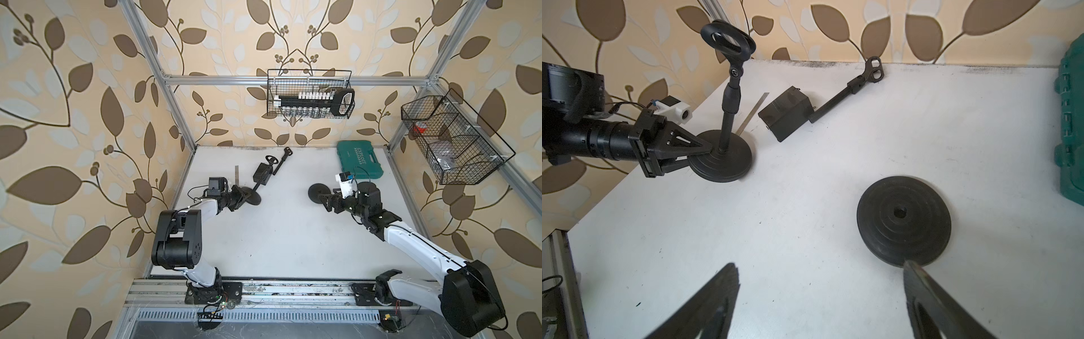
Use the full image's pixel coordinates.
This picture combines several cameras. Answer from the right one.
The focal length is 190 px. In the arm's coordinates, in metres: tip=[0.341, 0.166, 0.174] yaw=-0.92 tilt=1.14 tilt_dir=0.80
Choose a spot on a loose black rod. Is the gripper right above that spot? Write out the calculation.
Loose black rod: pixel (838, 99)
Going straight down, the gripper lands at: (860, 302)
Error right in the image ≈ -0.003 m
Error up in the image ≈ 0.339 m
Image right, in the arm's axes = (cos(yaw), sin(yaw)) = (cos(-0.92), sin(-0.92)) = (0.606, -0.796)
Image up, in the arm's axes = (-sin(yaw), cos(yaw)) = (0.796, 0.606)
Move = error right * image right + error up * image up = -0.003 * (0.606, -0.796) + 0.339 * (0.796, 0.606) = (0.268, 0.208) m
Goal = tip + move = (0.341, 0.166) + (0.268, 0.208) = (0.609, 0.374) m
Distance to move = sqrt(0.268^2 + 0.208^2) = 0.339 m
Lined up (within 0.02 m)? 0.339 >= 0.02, so no
